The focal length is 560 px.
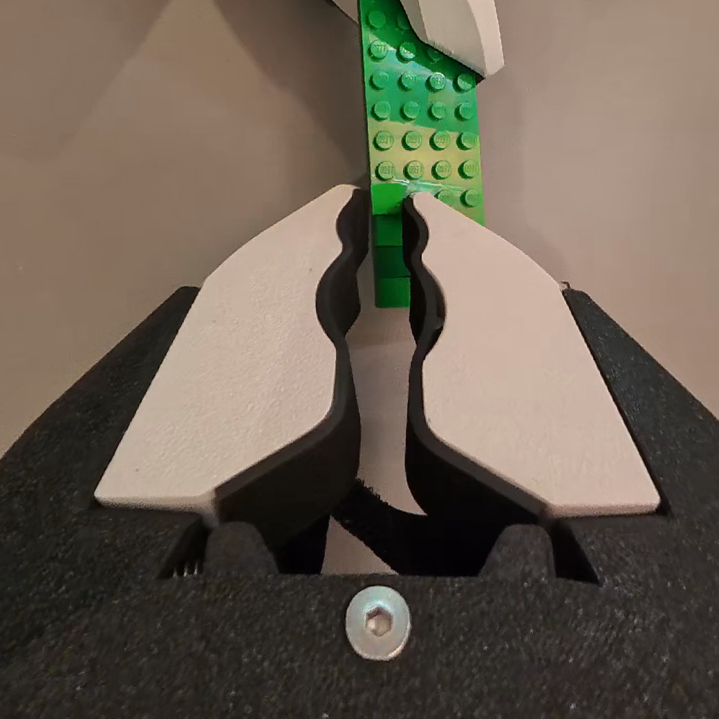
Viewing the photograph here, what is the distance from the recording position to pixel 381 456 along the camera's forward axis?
7.28 inches

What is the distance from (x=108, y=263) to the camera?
173 millimetres

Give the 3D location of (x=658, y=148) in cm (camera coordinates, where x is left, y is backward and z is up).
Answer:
(-11.0, -18.7, 7.8)

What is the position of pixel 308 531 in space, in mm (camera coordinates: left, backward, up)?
(14, -183, -47)

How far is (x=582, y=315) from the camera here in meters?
0.09

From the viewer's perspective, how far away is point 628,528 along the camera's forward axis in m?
0.07

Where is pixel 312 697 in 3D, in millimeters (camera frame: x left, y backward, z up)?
(4, -52, -26)

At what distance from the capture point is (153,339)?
87 millimetres

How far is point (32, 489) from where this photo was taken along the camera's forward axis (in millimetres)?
71

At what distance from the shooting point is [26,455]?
0.241 ft

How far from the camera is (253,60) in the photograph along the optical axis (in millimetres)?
172

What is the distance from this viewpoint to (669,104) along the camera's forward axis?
186mm
